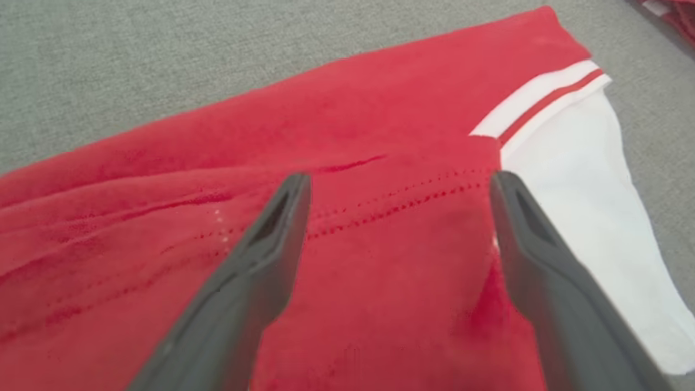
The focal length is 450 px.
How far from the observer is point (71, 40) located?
20.3 cm

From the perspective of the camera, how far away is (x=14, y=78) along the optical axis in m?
0.186

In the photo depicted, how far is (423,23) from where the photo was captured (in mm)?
242

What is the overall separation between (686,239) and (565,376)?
0.617 ft

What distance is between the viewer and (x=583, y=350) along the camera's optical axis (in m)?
0.064

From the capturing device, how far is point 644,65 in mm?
257

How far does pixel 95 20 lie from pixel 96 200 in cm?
11.9

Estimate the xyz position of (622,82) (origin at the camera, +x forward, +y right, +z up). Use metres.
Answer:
(0.245, 0.166, 0.068)

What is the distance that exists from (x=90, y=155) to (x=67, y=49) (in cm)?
8.2

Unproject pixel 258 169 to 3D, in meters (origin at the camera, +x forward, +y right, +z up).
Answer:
(0.156, -0.030, 0.009)

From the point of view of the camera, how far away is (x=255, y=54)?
211mm

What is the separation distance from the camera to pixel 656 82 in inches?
9.94

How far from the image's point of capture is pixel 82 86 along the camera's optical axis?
0.188 m

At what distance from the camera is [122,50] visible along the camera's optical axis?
20.3cm

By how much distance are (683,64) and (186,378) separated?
34.2 cm

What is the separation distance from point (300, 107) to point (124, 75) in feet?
0.268

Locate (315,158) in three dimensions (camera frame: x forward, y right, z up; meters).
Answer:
(0.161, -0.011, 0.014)

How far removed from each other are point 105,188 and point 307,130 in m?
0.069
